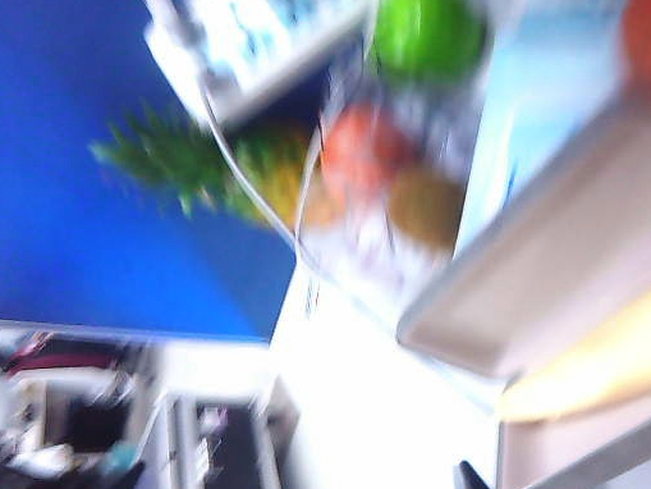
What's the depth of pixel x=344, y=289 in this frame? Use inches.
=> 21.4
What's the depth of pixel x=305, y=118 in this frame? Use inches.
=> 23.2
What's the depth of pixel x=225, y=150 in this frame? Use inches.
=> 16.7
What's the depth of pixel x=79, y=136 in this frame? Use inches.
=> 20.8
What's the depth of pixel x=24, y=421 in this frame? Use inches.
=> 174.5
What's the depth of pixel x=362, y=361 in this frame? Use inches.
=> 19.6
